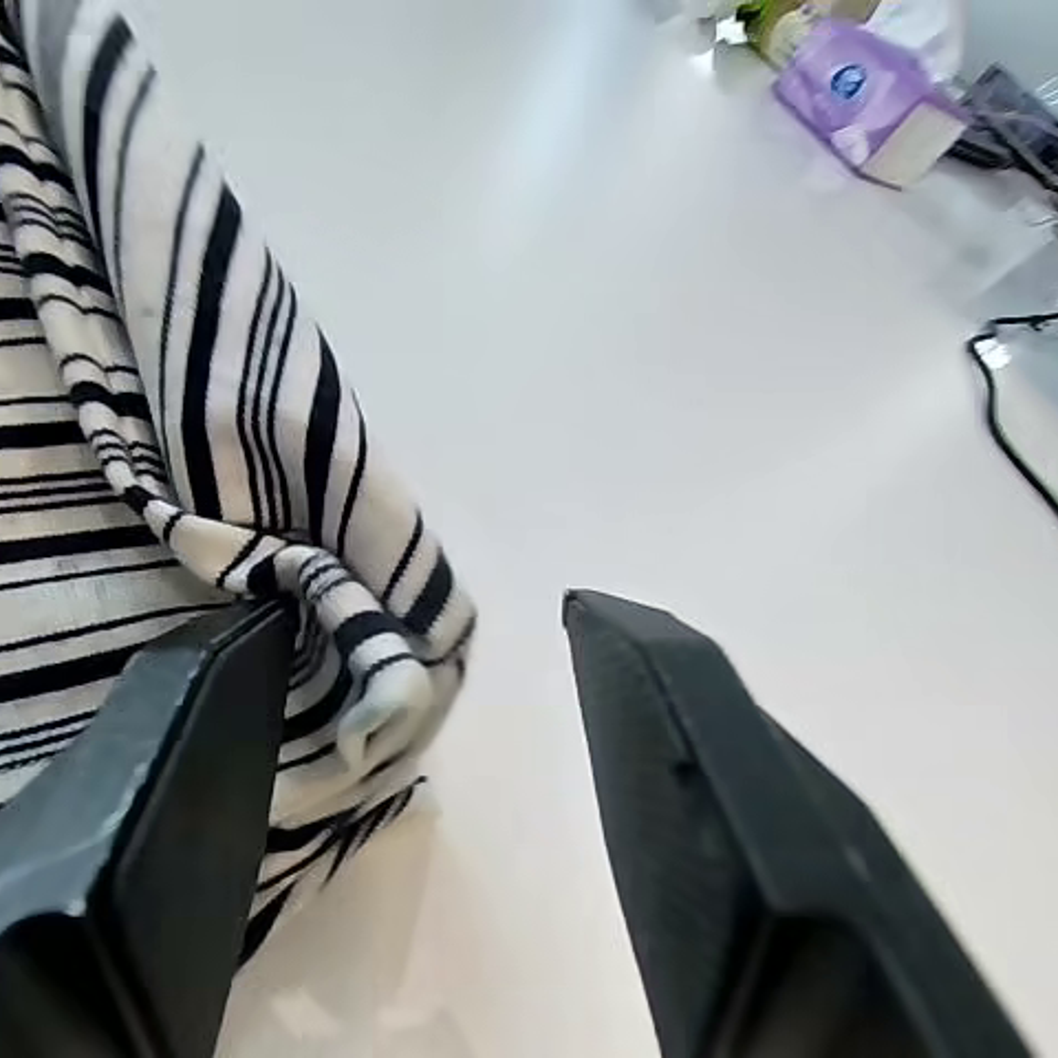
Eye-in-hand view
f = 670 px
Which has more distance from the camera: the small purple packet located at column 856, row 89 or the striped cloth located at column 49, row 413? small purple packet
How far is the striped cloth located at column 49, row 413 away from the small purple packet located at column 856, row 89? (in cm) 71.1
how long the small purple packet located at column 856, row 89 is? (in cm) 15.5
